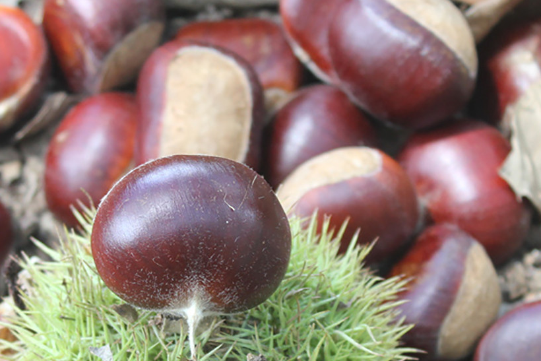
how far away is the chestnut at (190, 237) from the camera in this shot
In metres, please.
Roughly 0.164m
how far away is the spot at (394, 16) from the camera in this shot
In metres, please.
Roughly 0.236m
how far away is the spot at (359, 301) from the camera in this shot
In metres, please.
Roughly 0.189m
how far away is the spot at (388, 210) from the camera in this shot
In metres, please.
Roughly 0.226m
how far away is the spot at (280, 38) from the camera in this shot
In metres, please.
Roughly 0.266m
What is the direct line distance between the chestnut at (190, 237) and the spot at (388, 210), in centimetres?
Roughly 7.3cm
